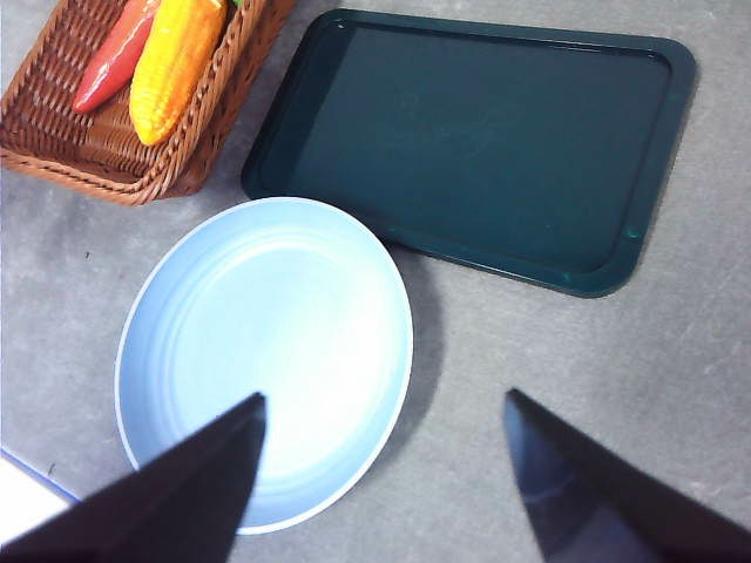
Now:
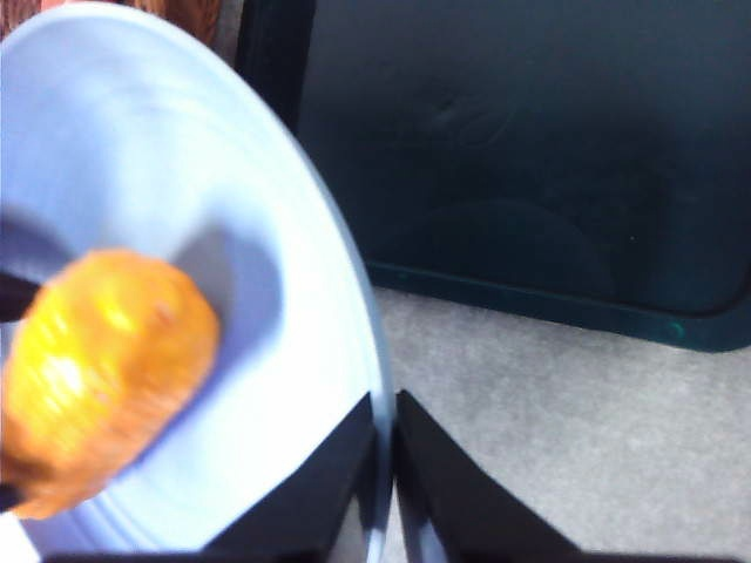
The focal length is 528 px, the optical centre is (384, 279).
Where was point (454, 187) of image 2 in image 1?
[440, 179]
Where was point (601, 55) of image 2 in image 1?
[546, 121]
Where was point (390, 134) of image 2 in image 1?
[400, 139]
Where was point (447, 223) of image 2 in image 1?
[430, 201]
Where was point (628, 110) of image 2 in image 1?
[557, 154]
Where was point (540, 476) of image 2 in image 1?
[462, 372]
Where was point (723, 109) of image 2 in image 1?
[609, 163]
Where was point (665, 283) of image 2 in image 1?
[563, 254]
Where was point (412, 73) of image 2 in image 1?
[424, 104]
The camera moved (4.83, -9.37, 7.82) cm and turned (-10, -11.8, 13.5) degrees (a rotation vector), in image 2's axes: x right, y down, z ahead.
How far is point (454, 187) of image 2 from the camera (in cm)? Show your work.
Match in image 1: (440, 179)
Lens distortion: small
Without the rotation = (440, 179) rotated by (10, 11.8, -13.5) degrees = (520, 48)
Parallax in y = 48 - 187 = -139 px
Pixels from centre = 48 - 279 = -231 px
Depth = (focal length × move down - pixels from centre × move ahead) / parallax = (528 × (-9.37) - (-231) × 7.82) / (-139) = (-4947.36 - (-1806.42)) / (-139) = -3140.94 / (-139) = 22.6 cm
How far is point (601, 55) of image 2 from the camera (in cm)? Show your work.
Match in image 1: (546, 121)
Lens distortion: small
Without the rotation = (546, 121) rotated by (10, 11.8, -13.5) degrees = (631, -60)
Parallax in y = -60 - 55 = -115 px
Pixels from centre = -60 - 279 = -339 px
Depth = (focal length × move down - pixels from centre × move ahead) / parallax = (528 × (-9.37) - (-339) × 7.82) / (-115) = (-4947.36 - (-2650.98)) / (-115) = -2296.38 / (-115) = 20.0 cm
